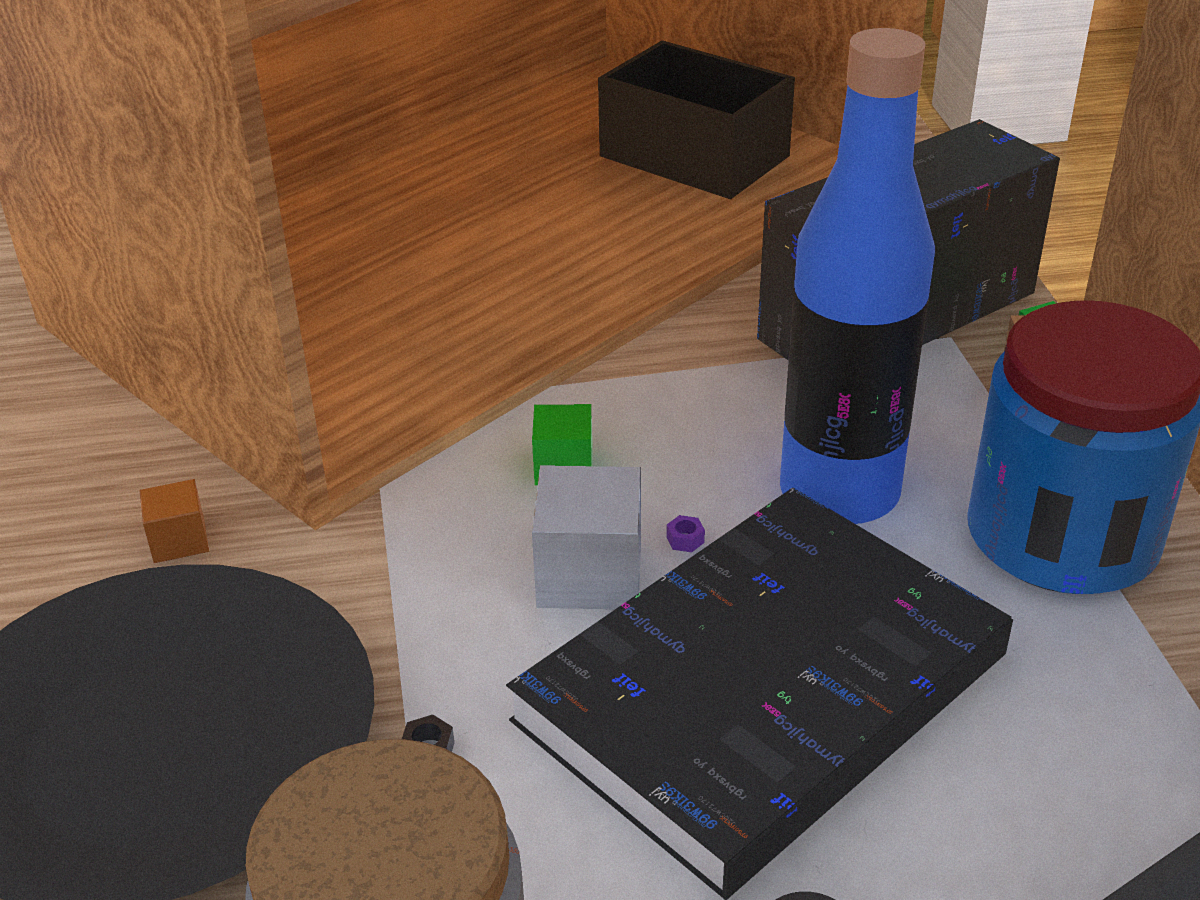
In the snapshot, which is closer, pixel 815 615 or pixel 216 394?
pixel 815 615

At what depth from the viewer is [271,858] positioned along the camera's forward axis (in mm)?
399

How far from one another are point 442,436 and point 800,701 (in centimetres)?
25.4

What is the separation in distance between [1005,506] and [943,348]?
0.617ft

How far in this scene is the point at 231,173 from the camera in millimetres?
618

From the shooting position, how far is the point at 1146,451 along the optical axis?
0.622 metres

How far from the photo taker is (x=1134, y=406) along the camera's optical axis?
2.008 ft

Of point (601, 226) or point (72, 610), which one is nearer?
point (72, 610)

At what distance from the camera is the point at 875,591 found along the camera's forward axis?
651mm

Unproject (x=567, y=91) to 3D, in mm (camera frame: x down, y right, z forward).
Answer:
(-261, -24, 1086)

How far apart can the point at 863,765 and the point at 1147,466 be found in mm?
176

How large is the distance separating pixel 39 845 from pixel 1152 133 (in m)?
1.049

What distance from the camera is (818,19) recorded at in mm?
974

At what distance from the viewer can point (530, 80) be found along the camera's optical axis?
108.5 centimetres

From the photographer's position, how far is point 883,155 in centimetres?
61.4

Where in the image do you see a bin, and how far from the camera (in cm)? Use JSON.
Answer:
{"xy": [693, 129], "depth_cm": 94.4}

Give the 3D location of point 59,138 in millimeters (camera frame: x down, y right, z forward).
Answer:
(-152, -264, 727)

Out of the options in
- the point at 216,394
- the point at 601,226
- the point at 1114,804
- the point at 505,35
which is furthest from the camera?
the point at 505,35
